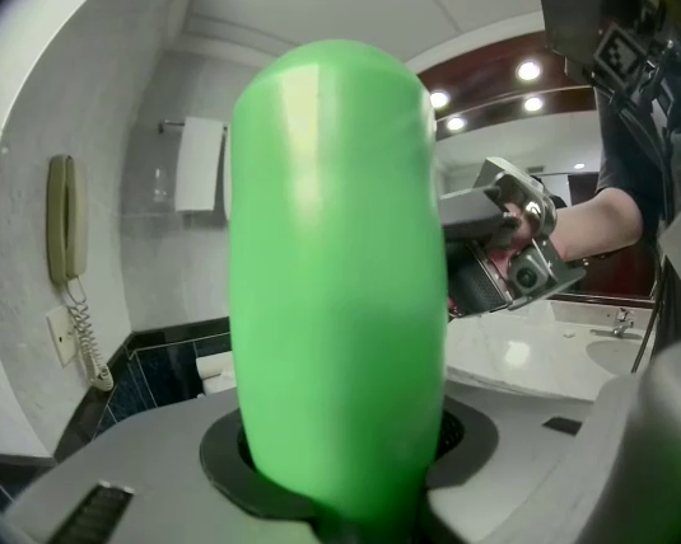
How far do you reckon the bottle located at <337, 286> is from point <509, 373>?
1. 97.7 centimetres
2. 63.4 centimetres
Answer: 2
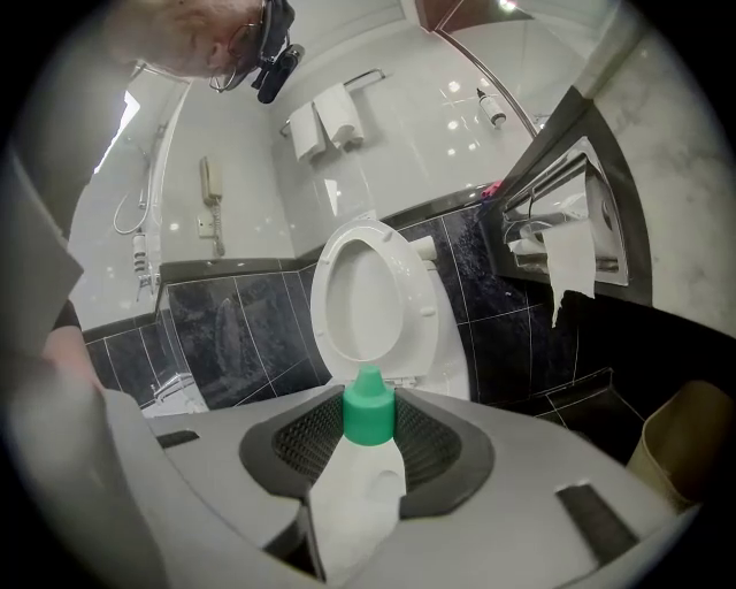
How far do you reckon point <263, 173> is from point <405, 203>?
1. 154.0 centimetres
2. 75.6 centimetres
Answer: 2
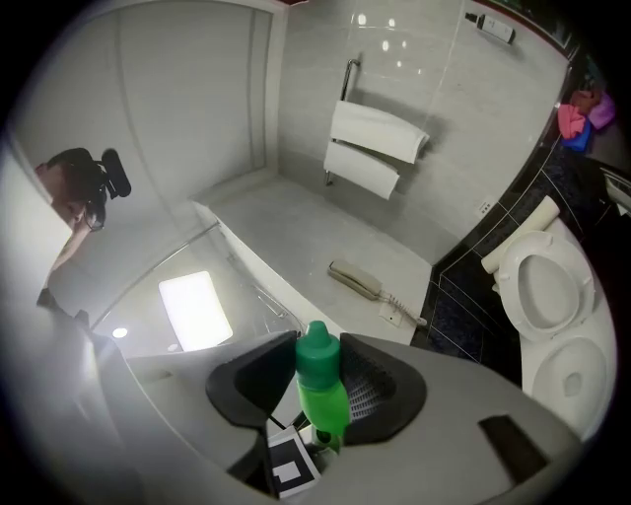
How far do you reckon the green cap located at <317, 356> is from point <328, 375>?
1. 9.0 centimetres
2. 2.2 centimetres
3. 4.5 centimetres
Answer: 2
